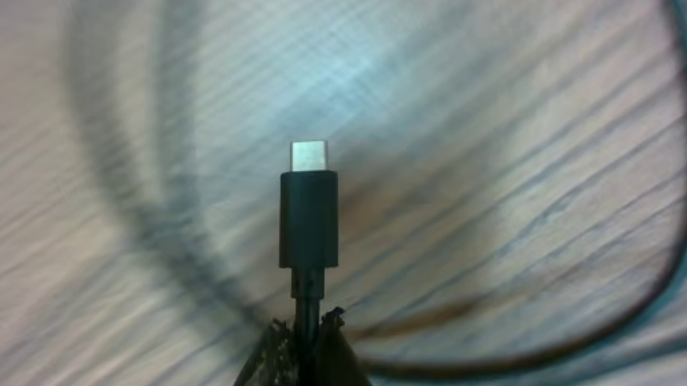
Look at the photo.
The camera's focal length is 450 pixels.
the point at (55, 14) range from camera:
12.8 cm
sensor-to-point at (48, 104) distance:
13.0 cm
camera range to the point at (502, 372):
13.4 cm
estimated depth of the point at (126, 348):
13.5 cm
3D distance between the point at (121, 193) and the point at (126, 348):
4.9 cm
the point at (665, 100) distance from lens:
12.8 cm
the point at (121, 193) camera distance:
13.1 cm
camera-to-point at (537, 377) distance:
13.4 cm
